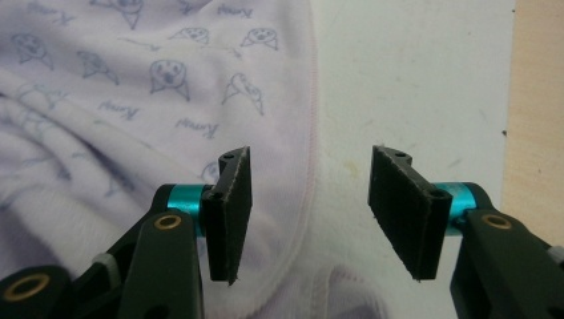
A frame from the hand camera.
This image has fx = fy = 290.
Give the depth of the point at [318, 165] relative to the camera.
0.153 m.
Give the depth of the point at [125, 177] relative to the camera.
0.136 m.
Give the depth of the point at [172, 238] relative to the camera.
0.063 m.
Give the depth of the point at [224, 129] relative to the camera.
0.161 m.
Give the depth of the point at [189, 226] relative to the camera.
0.067 m.
Give the depth of the point at [536, 80] relative to the camera.
0.192 m.
What is the distance between the point at [383, 142] and the point at [318, 165], measured point to point?
0.039 m.
